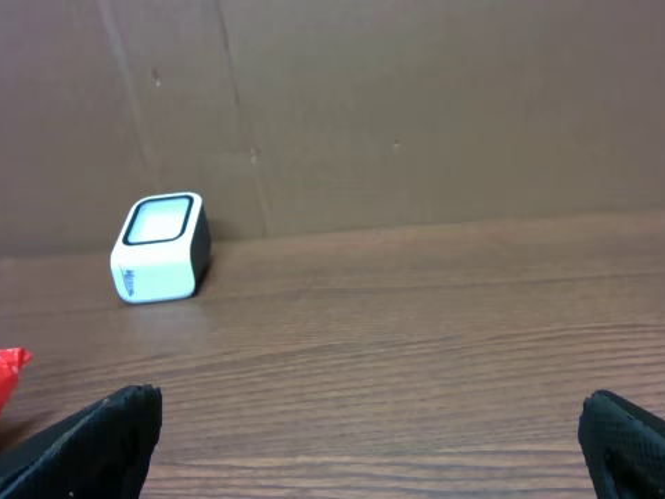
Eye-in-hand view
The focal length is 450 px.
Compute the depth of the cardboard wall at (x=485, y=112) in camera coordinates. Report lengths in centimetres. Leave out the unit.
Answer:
56.1
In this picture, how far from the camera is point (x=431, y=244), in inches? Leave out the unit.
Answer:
22.5
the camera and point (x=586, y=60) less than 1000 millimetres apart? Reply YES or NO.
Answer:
YES
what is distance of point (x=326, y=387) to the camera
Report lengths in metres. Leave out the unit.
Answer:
0.364
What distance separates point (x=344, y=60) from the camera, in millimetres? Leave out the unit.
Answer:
550
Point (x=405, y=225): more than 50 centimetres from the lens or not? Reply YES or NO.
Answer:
YES
